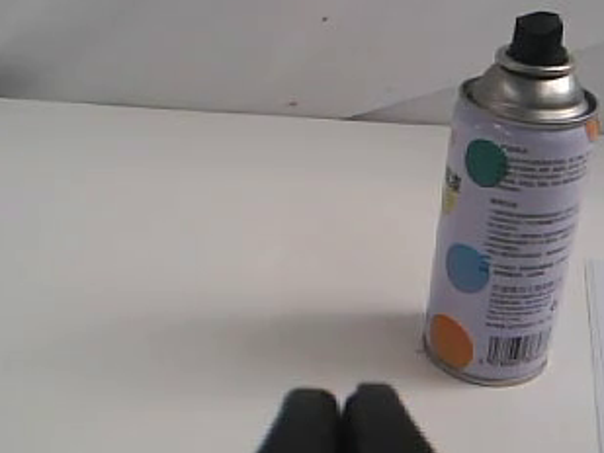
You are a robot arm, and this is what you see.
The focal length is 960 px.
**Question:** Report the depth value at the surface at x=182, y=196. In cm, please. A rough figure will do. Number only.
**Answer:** 58

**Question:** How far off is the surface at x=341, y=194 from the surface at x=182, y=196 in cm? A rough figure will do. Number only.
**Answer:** 10

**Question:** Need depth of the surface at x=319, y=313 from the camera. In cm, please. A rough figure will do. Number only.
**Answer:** 48

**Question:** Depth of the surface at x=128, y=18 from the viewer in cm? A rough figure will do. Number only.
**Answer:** 67

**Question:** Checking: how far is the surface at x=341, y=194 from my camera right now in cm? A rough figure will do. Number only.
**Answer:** 59

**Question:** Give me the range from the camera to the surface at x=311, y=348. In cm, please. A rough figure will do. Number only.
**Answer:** 46

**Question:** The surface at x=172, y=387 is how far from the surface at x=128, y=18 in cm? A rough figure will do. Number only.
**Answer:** 33

